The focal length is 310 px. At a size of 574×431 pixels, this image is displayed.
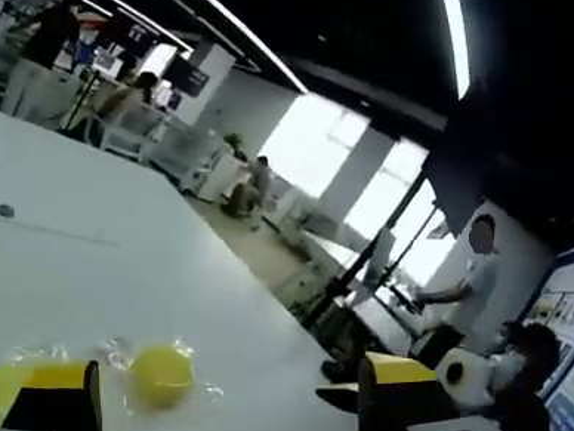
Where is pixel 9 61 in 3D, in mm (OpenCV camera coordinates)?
(-2402, -1439, 1719)

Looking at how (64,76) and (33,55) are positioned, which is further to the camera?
(64,76)

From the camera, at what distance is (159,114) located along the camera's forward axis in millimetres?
2563

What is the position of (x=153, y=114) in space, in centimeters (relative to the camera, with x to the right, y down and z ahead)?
(-116.8, -91.2, 251.4)

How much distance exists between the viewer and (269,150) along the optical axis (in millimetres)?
5855

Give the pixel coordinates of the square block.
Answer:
[24,379]

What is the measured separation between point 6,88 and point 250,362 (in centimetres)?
287.8

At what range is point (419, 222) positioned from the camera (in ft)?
14.936

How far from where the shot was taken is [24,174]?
511 mm

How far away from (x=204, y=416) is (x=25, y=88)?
2877 millimetres

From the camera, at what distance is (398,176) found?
4854 mm

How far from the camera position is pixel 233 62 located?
21.037ft

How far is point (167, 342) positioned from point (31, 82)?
272.4 centimetres

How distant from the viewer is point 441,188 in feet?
2.700

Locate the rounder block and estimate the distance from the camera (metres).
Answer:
[161,373], 0.322 metres

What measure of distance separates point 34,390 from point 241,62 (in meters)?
7.324

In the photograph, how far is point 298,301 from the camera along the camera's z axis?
3.330m

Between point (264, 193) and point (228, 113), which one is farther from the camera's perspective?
point (228, 113)
